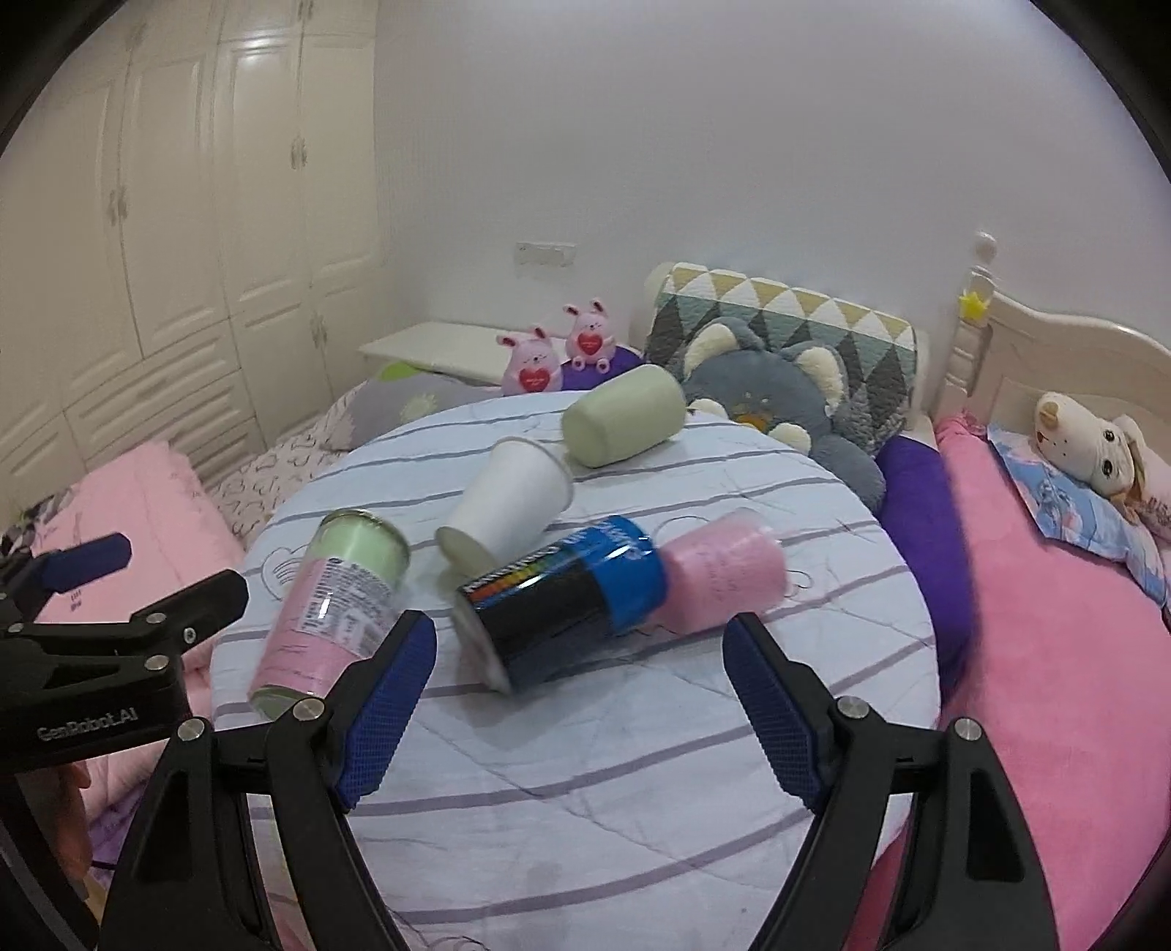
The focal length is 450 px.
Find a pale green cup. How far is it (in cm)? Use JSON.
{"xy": [626, 424], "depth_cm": 39.2}
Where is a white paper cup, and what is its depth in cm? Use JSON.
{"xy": [508, 502], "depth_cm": 29.0}
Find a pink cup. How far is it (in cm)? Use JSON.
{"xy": [724, 571], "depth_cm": 24.1}
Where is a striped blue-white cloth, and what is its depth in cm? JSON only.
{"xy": [659, 789], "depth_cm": 18.5}
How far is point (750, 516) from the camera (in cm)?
26.1
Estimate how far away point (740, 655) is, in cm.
10.5
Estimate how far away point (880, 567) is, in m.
0.305
